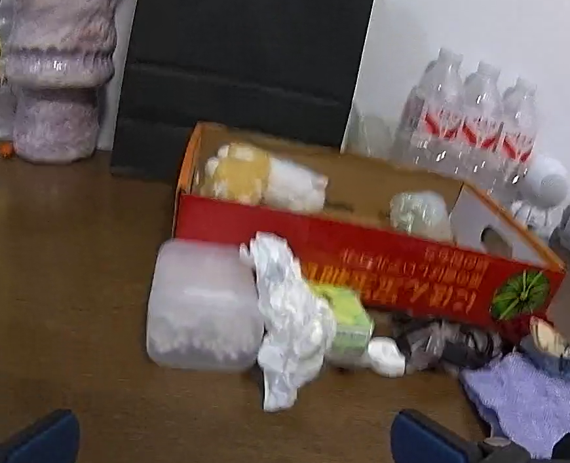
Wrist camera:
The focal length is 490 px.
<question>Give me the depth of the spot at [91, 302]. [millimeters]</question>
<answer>305mm.</answer>
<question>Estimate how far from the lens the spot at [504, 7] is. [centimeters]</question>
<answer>60.3cm.</answer>
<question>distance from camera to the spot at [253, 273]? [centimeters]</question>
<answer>30.1cm.</answer>
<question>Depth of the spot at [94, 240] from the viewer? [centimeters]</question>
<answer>38.5cm.</answer>
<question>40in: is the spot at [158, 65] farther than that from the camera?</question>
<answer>No.</answer>
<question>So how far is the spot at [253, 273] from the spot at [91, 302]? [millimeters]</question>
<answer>111mm.</answer>
